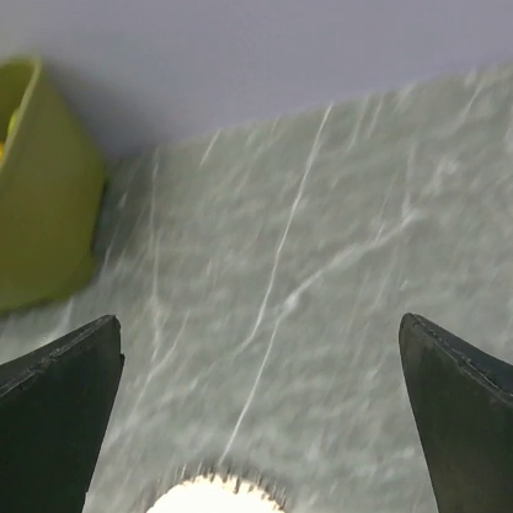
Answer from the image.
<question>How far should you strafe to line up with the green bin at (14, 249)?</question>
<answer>left by 25.0 centimeters</answer>
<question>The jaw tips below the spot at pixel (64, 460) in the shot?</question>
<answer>no</answer>
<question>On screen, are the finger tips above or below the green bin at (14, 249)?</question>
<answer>below</answer>
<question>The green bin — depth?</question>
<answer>46.5 centimeters</answer>
